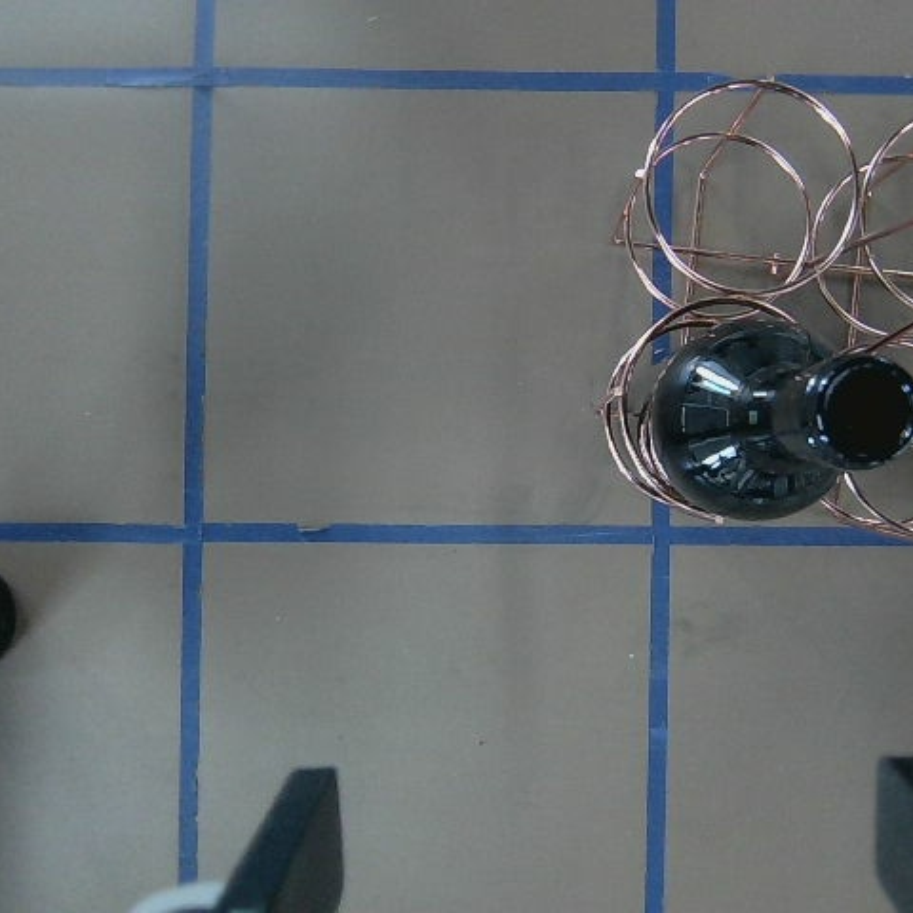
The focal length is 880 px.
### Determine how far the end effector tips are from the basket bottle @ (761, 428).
0.134 m

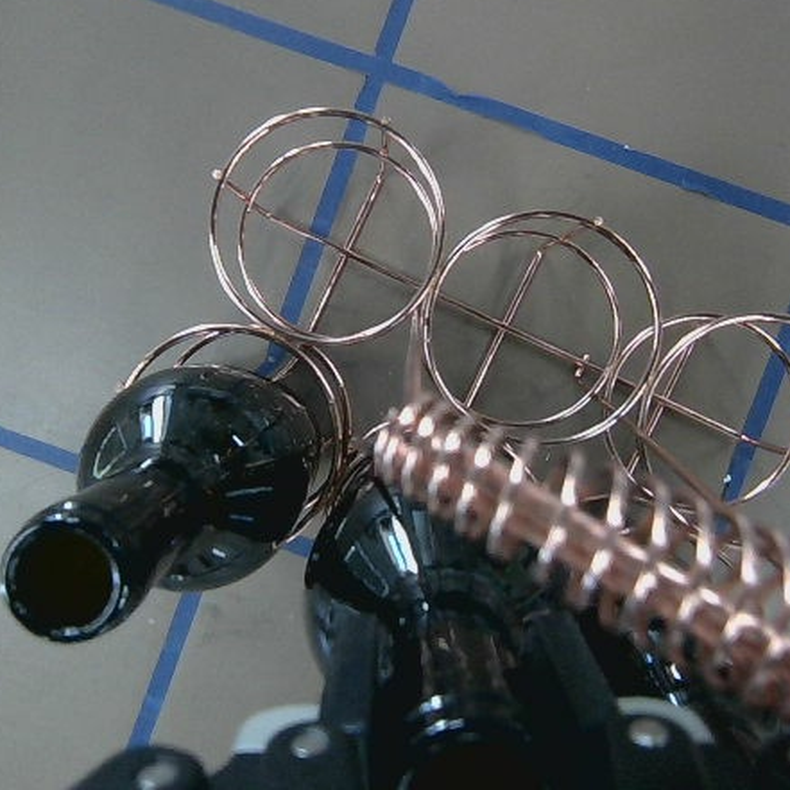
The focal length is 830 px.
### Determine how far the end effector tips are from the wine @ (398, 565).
0.039 m

